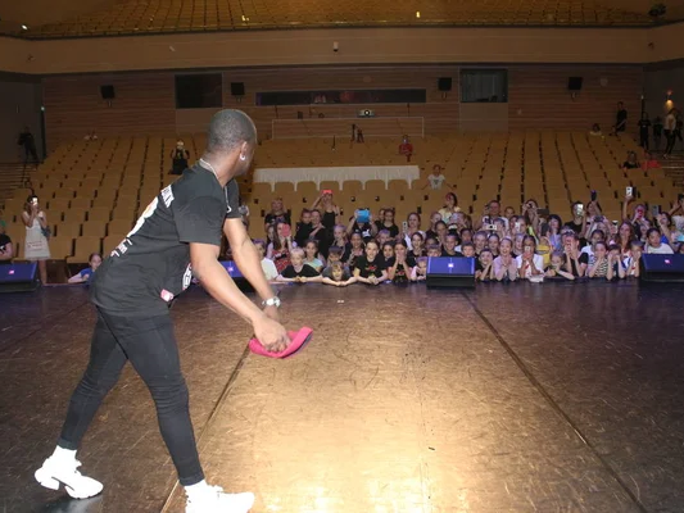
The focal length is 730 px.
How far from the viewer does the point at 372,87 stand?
20.0m

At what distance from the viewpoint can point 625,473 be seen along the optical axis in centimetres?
327

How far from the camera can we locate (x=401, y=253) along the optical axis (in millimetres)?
8784

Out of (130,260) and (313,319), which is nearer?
(130,260)

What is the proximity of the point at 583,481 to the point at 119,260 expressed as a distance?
2.18 meters

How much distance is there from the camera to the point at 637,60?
1841 centimetres

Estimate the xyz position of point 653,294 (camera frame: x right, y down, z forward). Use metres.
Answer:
(3.31, 0.40, 7.81)

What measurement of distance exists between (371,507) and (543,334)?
3369 mm

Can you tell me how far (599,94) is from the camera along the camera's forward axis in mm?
20375

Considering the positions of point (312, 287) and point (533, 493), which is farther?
point (312, 287)

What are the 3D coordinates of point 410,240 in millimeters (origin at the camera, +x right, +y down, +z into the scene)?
(899, -212, 9707)

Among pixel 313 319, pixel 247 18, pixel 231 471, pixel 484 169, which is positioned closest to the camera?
pixel 231 471

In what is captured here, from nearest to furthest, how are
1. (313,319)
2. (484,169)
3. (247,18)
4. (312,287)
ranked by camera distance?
(313,319)
(312,287)
(484,169)
(247,18)

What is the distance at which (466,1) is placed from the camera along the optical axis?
20.0 m

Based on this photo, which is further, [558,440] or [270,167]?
[270,167]

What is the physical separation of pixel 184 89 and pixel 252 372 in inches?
667

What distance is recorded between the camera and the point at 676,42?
1772 cm

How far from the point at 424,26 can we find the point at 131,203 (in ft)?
31.1

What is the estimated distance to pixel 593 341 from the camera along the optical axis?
18.7 ft

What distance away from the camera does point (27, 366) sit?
528cm

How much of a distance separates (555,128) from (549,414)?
17.8 metres

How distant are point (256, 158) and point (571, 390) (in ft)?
38.8

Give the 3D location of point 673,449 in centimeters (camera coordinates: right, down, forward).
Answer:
(160, 93, 355)
